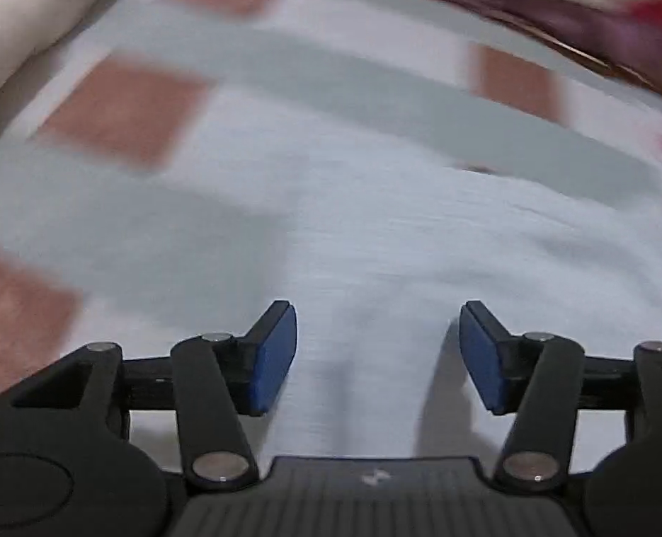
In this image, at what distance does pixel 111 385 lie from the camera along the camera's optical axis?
0.086 meters

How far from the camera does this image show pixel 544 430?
7.3 cm

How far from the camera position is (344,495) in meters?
0.059

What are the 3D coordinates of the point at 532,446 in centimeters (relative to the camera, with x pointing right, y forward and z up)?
(2.8, 6.9, -2.6)

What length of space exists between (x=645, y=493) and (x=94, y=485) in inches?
2.60

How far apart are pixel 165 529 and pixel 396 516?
26mm

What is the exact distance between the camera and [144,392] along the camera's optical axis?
0.318ft

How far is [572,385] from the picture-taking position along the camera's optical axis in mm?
86

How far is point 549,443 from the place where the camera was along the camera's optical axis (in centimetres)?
7.0

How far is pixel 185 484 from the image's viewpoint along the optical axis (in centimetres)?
6.5

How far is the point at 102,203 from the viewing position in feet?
0.604

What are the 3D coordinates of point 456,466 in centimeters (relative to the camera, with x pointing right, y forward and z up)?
(1.6, 6.6, -2.7)

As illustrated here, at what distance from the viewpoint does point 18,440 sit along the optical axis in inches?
2.45

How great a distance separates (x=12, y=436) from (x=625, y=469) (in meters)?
0.083

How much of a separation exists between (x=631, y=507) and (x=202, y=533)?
0.048m

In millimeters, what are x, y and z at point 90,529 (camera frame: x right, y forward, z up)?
(-27, 50, -30)
